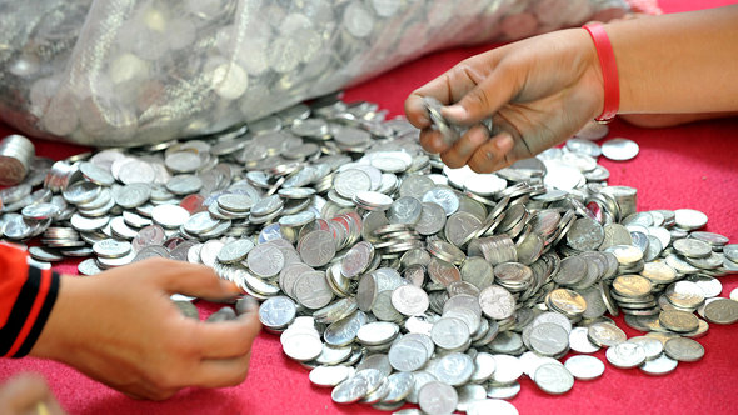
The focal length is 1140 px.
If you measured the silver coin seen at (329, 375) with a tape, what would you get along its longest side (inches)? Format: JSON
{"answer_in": 0.9}
